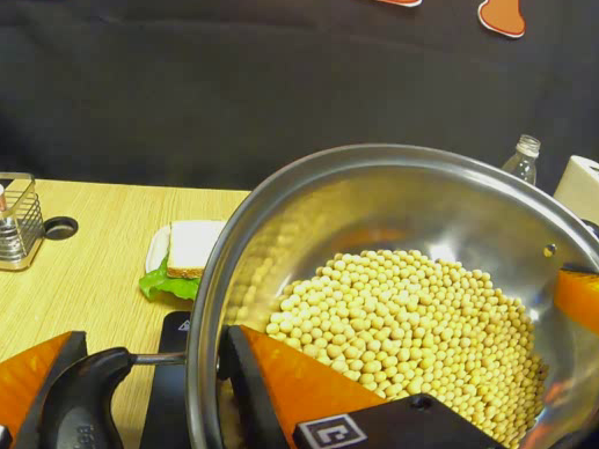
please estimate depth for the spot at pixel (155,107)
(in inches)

About 21.8 in

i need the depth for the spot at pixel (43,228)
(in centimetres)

About 40.3 cm

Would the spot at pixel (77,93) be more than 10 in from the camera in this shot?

Yes

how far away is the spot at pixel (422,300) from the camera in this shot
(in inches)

About 8.9 in

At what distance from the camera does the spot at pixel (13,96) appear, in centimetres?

About 46.6 cm

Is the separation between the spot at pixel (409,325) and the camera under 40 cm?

Yes

